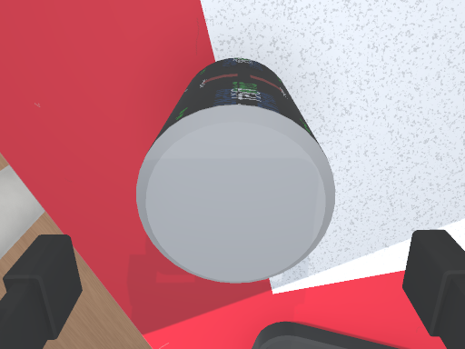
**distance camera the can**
around 122 millimeters

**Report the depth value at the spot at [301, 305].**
around 298 millimeters

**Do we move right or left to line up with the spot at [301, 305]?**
right

